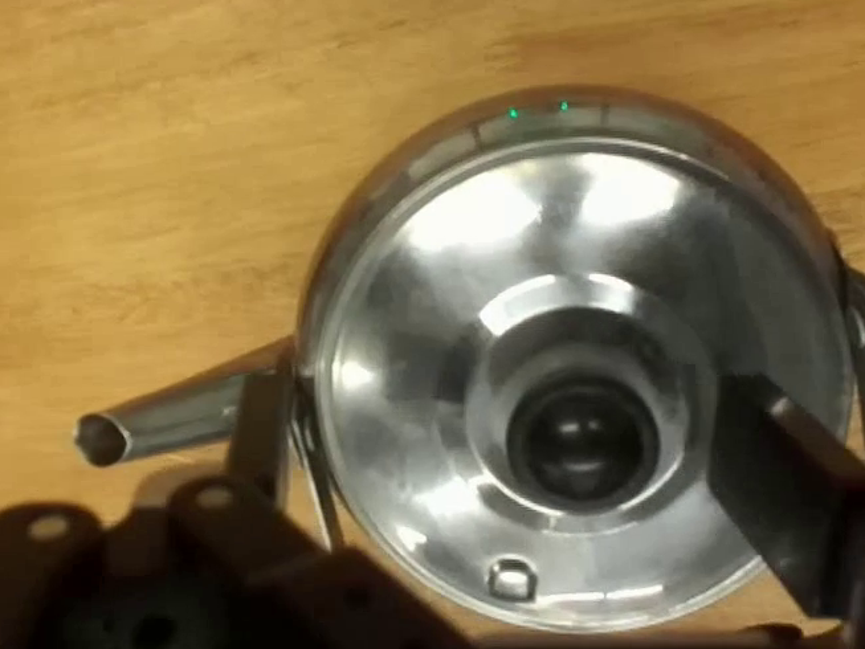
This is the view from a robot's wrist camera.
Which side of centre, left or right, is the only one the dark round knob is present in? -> right
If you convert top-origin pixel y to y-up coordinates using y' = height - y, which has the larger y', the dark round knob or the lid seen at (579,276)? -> the lid
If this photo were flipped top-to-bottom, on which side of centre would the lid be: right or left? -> right
